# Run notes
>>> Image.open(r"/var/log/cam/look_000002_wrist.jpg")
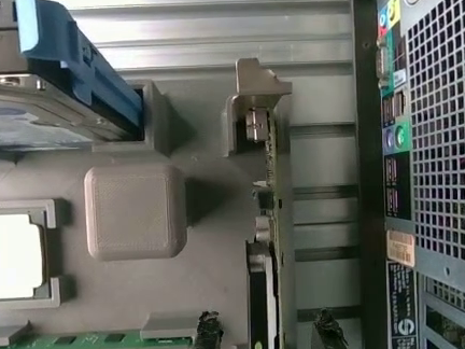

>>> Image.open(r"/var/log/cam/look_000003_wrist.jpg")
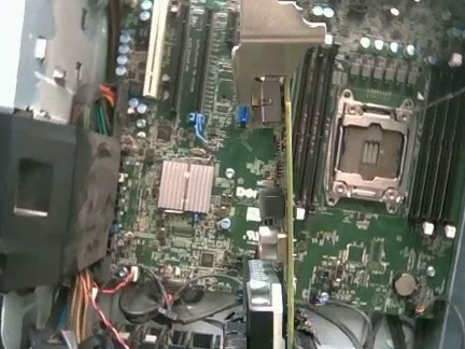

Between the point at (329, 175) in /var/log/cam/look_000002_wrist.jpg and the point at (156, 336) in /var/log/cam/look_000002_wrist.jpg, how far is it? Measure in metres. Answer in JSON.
{"answer_m": 0.146}
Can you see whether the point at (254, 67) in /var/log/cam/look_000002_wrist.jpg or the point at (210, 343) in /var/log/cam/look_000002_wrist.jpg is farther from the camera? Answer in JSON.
{"answer": "point at (254, 67) in /var/log/cam/look_000002_wrist.jpg"}
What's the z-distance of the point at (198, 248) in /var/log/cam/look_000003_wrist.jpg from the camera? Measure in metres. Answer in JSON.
{"answer_m": 0.377}
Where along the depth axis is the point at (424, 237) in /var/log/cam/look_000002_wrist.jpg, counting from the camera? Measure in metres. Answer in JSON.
{"answer_m": 0.203}
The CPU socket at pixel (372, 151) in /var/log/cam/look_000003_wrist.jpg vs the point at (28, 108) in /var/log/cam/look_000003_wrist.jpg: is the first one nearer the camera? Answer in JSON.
{"answer": false}
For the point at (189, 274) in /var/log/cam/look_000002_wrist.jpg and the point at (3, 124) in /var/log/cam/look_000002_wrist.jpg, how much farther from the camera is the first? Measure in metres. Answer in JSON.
{"answer_m": 0.088}
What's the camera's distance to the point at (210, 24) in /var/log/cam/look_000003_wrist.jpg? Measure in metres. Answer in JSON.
{"answer_m": 0.373}
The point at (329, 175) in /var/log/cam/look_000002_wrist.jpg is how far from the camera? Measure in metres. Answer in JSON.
{"answer_m": 0.273}
